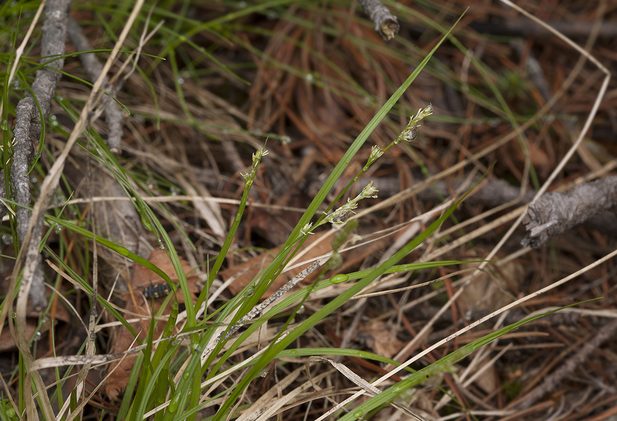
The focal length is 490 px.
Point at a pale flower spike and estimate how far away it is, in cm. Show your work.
Position in the image: (350, 206)
Edges: (319, 224), (374, 187)
Span in pixels = √((374 - 319)² + (224 - 187)²) = 66 px
Real span ≈ 1.7 cm
Depth = focal length · real span / span in pixels = 490 · 1.7 / 66 = 12.6 cm
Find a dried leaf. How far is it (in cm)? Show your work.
Position in the image: (308, 256)
Edges: (223, 278), (390, 240)
Span in pixels = √((390 - 223)² + (278 - 240)²) = 171 px
Real span ≈ 6.5 cm
Depth = focal length · real span / span in pixels = 490 · 6.5 / 171 = 18.6 cm
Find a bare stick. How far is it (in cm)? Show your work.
Position in the image: (94, 74)
Edges: (71, 16), (120, 151)
Span in pixels = √((120 - 71)² + (151 - 16)²) = 144 px
Real span ≈ 5.5 cm
Depth = focal length · real span / span in pixels = 490 · 5.5 / 144 = 18.7 cm
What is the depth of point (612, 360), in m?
0.194
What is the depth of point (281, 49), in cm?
24.9
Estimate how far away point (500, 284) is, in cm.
20.3
